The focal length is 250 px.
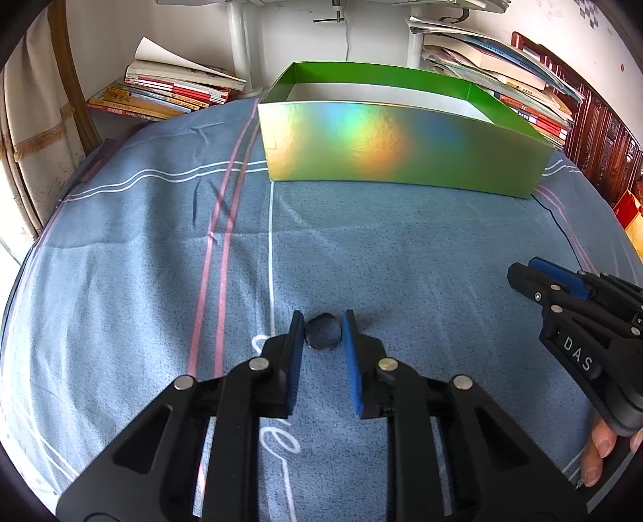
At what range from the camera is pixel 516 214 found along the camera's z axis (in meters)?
0.18

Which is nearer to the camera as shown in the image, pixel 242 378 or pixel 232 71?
pixel 242 378

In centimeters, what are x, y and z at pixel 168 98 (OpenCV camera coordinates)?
(-26.7, -27.4, 30.6)

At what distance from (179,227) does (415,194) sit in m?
0.20

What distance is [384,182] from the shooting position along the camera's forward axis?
205mm

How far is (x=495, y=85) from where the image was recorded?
0.815 feet

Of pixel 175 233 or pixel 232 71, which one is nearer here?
pixel 175 233

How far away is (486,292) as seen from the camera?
0.14 m

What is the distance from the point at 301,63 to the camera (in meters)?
0.27

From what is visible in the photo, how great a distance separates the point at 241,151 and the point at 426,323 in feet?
0.79

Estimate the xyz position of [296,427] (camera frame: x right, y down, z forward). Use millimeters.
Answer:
(-12, 83, 97)

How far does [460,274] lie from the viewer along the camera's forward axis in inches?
5.81

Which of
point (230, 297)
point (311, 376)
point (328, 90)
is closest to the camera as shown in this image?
point (311, 376)

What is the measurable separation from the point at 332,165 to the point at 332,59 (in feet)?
1.39

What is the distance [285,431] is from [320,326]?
59 millimetres

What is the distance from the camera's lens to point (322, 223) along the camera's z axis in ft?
0.58

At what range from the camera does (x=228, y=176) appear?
0.706ft

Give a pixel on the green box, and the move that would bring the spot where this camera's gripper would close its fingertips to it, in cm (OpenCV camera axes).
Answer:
(402, 157), offset (6.6, -11.3, 5.0)

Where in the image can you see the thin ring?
[322,336]

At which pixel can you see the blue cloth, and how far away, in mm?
(402,249), 161 mm
